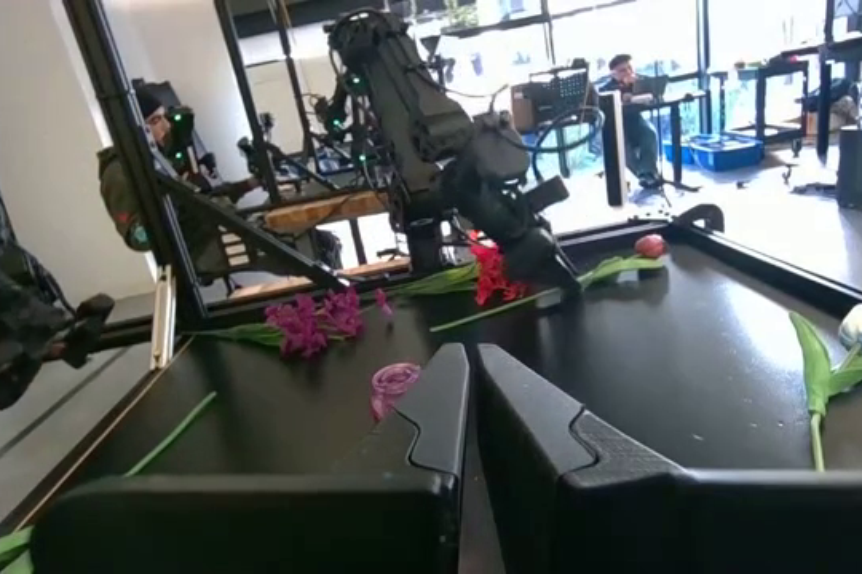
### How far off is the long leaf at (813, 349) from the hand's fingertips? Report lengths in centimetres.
39.9 centimetres

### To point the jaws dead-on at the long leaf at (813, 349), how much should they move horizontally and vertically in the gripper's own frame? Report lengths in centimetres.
right 28.0 centimetres and down 12.7 centimetres

